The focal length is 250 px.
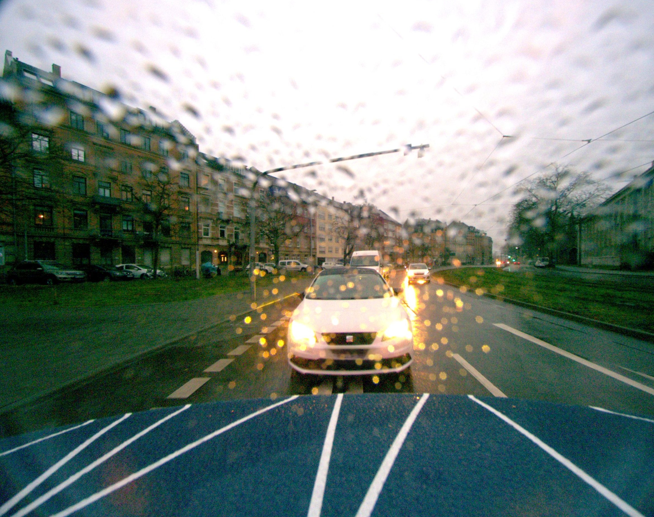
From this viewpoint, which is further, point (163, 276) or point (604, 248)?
point (604, 248)

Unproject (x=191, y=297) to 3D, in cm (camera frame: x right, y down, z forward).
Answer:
(-649, 187, 1258)

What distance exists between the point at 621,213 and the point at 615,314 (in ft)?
176

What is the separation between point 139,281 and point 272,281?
33.2 feet

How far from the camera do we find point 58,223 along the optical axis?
2711 cm

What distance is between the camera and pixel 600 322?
218 inches

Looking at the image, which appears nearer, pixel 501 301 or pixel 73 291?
pixel 501 301

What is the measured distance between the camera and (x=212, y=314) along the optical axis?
8.80 metres

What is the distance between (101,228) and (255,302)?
2945 cm

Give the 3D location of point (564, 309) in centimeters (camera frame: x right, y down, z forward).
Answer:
(714, 152, 716)

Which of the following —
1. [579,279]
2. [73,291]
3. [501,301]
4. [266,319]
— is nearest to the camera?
[266,319]

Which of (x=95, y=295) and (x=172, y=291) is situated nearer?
(x=95, y=295)

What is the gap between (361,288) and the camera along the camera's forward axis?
16.6ft

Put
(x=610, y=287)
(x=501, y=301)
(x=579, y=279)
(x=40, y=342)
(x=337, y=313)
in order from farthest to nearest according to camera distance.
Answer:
(x=579, y=279), (x=610, y=287), (x=501, y=301), (x=40, y=342), (x=337, y=313)

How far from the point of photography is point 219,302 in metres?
10.7

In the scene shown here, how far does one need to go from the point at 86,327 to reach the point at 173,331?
2.33m

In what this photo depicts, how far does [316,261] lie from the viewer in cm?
5902

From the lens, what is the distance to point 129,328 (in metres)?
6.68

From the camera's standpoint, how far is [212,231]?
39546 mm

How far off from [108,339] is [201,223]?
117ft

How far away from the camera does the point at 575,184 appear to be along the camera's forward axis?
3617cm

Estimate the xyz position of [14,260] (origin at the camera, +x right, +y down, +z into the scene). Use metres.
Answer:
(-28.42, 0.26, 24.89)

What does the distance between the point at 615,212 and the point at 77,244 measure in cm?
7838
